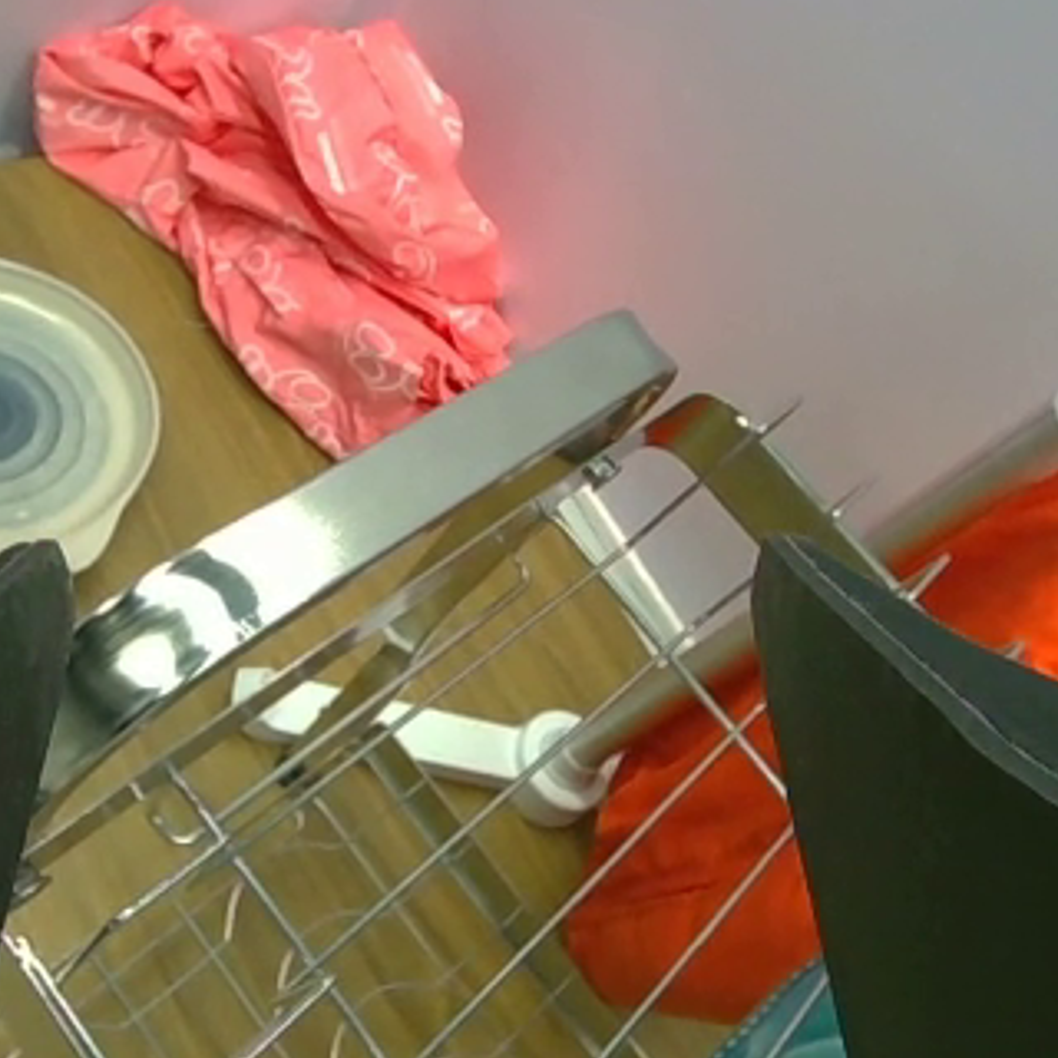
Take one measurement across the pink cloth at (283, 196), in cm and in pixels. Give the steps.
Real span: about 19.2 cm
Edge pixels: (196, 278), (424, 67)
Span in the image = sqrt((424 - 196)^2 + (278 - 67)^2) = 311 px
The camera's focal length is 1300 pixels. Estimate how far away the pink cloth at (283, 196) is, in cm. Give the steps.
Distance from the camera = focal length * real span / span in the image = 1300 * 19.2 / 311 = 80.3 cm
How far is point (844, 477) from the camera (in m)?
0.725
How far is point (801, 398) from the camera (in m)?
0.737
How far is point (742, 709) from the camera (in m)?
0.581
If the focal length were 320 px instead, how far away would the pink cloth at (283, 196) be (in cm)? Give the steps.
Distance from the camera = focal length * real span / span in the image = 320 * 19.2 / 311 = 19.8 cm
